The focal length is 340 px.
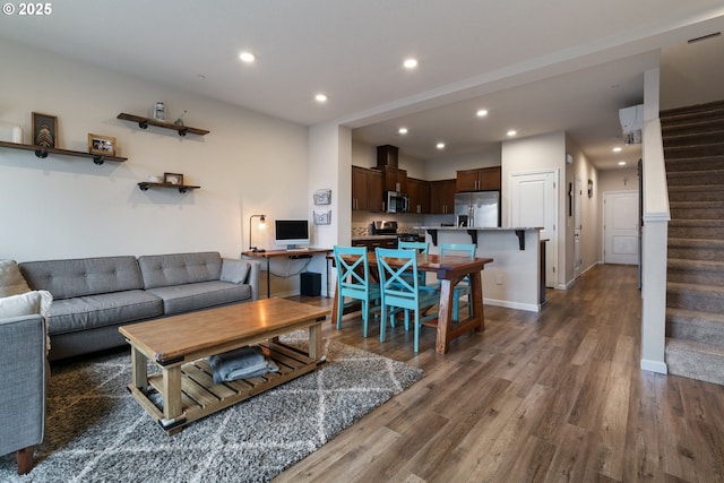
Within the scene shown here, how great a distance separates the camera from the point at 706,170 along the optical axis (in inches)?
162

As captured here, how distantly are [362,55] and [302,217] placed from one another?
2801mm

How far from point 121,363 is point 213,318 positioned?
1.02 metres

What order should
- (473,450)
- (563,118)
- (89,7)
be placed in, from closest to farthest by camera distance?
(473,450)
(89,7)
(563,118)

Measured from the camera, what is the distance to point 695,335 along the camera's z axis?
268 cm

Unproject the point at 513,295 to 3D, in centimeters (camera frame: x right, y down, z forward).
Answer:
(203, 73, 459)

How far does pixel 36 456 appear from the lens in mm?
1612

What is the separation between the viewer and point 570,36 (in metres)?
2.87

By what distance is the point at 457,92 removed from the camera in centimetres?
382

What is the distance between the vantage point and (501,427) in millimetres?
1887

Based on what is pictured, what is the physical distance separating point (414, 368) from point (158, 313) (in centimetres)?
232

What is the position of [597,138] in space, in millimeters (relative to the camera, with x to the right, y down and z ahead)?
(4263, -1861, 6156)

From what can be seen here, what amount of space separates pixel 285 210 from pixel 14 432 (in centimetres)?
399

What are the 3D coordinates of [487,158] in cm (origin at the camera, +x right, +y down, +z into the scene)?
(272, -180, 741)

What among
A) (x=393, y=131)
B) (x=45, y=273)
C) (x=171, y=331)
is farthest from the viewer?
(x=393, y=131)

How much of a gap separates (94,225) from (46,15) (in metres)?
1.80

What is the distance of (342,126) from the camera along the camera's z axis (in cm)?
515

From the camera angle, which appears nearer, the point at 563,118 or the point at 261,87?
the point at 261,87

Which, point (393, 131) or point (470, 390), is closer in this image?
point (470, 390)

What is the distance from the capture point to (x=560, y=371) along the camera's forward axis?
2594 millimetres

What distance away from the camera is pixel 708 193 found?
388 centimetres

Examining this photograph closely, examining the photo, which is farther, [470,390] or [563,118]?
[563,118]

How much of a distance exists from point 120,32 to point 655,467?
4550 millimetres
